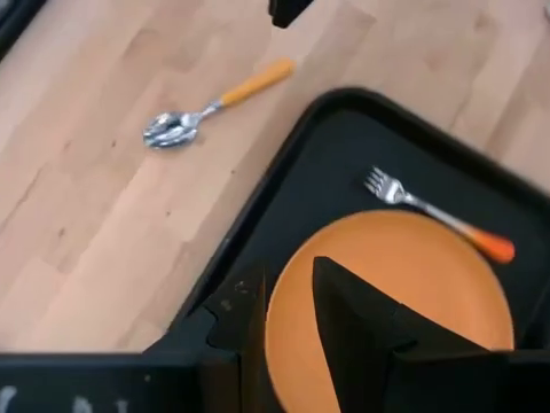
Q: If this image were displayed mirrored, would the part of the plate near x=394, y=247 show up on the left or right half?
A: left
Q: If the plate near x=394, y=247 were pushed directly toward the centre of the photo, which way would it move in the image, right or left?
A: left
